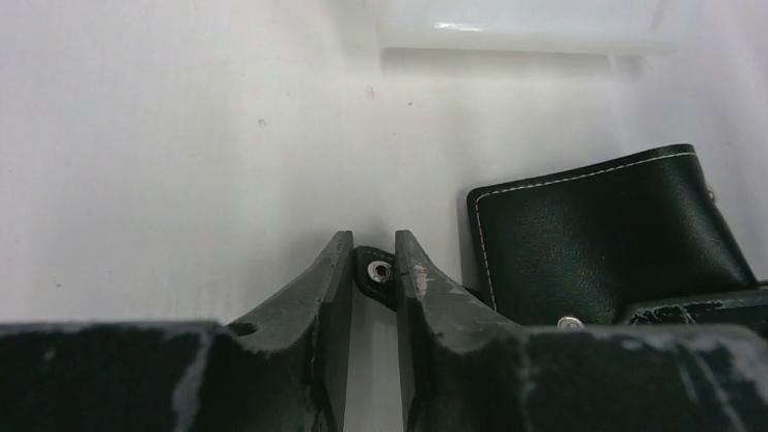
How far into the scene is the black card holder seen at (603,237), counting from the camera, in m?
~0.140 meters.
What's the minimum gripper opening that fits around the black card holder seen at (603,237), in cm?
~4.6 centimeters.
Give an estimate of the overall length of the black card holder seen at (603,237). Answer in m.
~0.074 meters.
